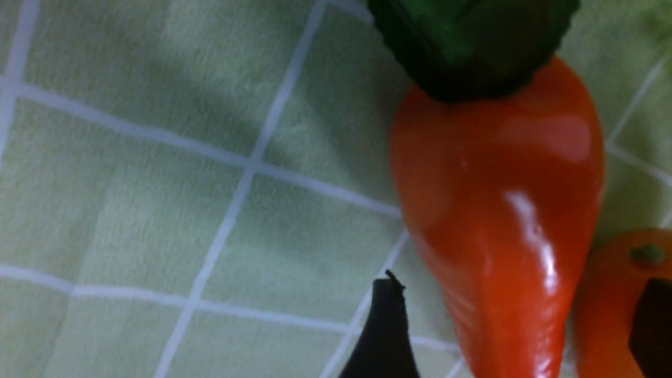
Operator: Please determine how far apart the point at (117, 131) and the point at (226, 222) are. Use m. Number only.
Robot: 0.032
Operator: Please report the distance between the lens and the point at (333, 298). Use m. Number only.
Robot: 0.137
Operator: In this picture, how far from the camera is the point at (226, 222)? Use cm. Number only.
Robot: 11.3
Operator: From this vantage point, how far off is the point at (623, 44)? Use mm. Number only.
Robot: 128
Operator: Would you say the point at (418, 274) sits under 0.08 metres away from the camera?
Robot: No
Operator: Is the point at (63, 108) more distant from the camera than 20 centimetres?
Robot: No
